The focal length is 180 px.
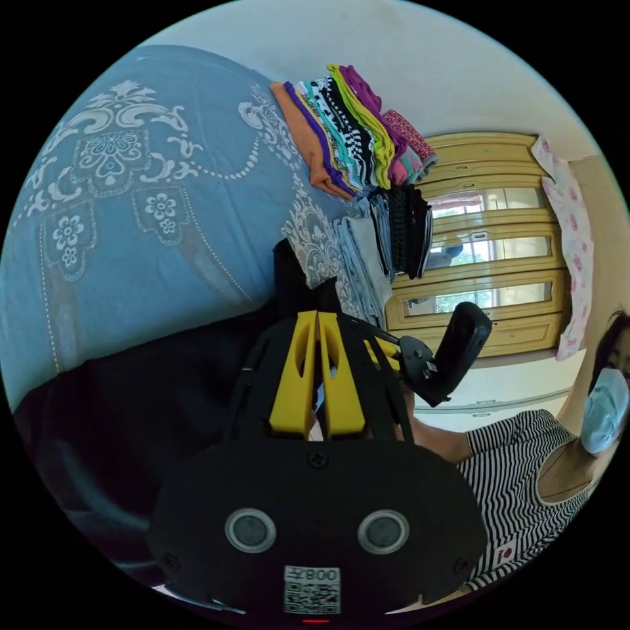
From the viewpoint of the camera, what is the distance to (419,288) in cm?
247.9

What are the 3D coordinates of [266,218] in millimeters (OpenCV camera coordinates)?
(-163, -327, 527)

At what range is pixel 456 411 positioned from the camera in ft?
9.357

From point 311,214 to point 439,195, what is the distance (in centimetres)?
219.4

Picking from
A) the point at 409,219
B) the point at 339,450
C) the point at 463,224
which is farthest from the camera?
the point at 463,224

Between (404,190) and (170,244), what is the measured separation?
1.711 meters

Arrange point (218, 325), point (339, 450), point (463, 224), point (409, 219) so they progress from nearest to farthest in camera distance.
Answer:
point (339, 450) → point (218, 325) → point (409, 219) → point (463, 224)

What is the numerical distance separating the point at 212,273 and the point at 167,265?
0.109 metres

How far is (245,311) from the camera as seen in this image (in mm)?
445

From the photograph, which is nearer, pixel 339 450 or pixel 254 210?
pixel 339 450

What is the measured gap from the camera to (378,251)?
154.4 centimetres

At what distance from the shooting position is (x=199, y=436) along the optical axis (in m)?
0.293

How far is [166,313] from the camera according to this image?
289 millimetres

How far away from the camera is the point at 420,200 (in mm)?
1216

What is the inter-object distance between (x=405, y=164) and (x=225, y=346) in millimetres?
1750

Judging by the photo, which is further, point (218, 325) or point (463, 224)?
point (463, 224)

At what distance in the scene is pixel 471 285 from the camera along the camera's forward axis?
212.3 centimetres

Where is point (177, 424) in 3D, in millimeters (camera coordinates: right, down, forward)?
(-270, 199, 262)

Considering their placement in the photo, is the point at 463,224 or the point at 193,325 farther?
the point at 463,224

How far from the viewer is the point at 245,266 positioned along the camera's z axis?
1.511 feet

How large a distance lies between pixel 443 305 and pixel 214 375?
302.0 cm

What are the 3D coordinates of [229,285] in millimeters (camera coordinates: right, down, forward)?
(-214, -88, 418)

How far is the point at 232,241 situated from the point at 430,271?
2.684m
